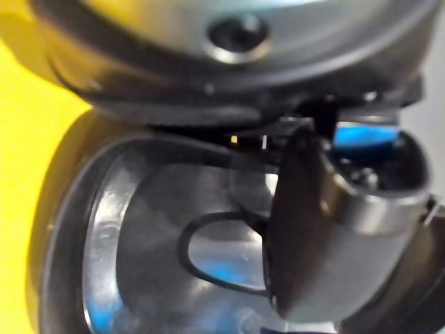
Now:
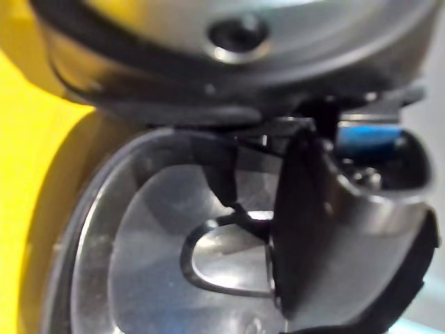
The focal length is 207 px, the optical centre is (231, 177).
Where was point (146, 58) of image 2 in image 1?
on the gripper
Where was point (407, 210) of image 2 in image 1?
on the gripper
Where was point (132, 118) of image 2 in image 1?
on the gripper
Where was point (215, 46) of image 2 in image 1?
moved
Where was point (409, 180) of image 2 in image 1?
on the gripper
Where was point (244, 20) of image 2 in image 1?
moved
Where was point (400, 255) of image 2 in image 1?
on the gripper
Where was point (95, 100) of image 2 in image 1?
on the gripper
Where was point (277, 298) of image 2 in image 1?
on the gripper
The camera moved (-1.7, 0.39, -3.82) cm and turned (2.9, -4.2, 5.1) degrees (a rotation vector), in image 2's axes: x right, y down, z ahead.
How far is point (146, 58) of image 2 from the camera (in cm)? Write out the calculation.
In image 1: it moves with the camera, so can't triangulate
Depth by eye ≈ 4.7 cm
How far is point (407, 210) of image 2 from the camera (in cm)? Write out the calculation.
In image 1: it moves with the camera, so can't triangulate
Depth by eye ≈ 4.0 cm
